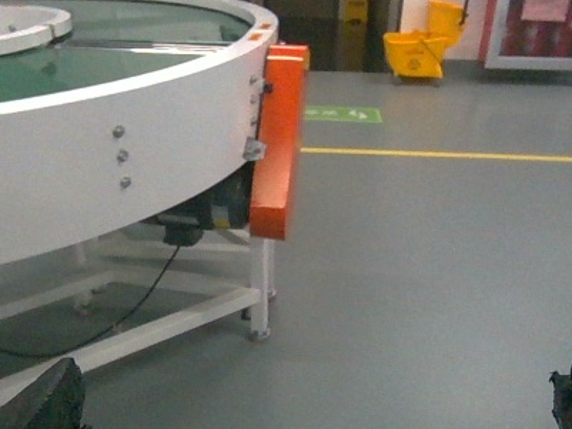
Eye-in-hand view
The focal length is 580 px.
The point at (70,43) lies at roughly 1.424 m from the camera.
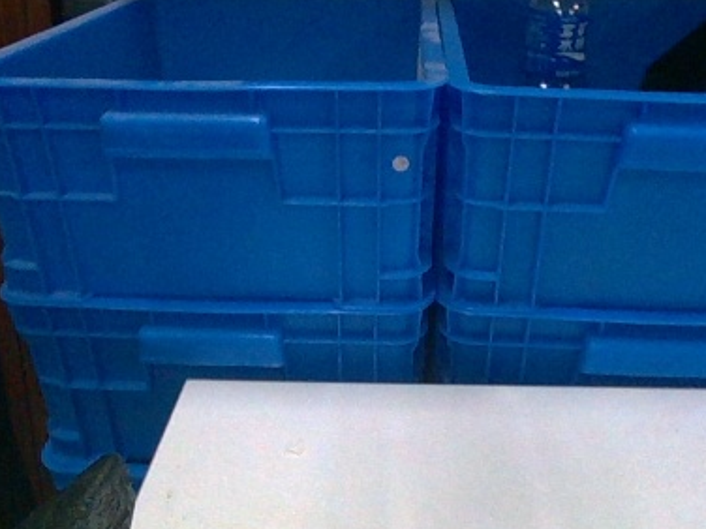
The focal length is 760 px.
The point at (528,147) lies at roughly 0.478 m from the camera.
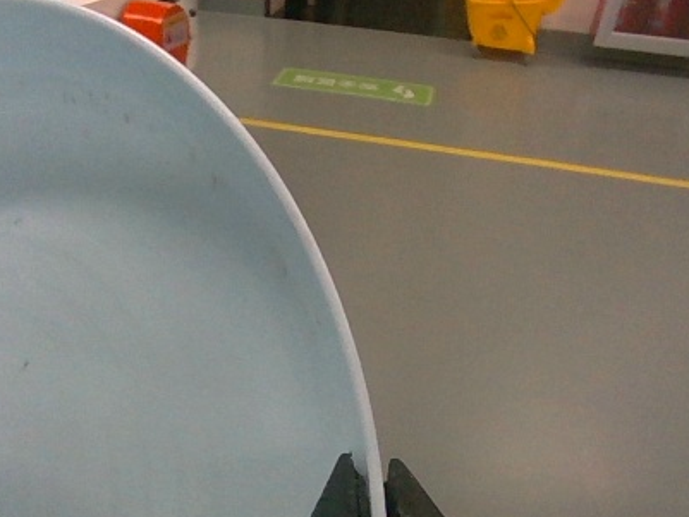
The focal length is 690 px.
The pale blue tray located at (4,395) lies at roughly 0.131 m from the camera.
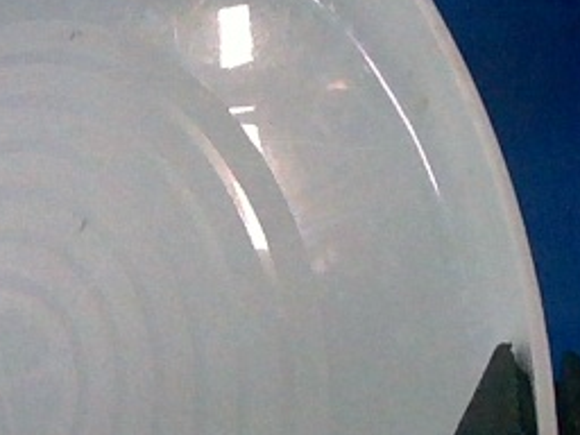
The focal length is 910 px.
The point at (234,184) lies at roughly 0.129 m from the camera.
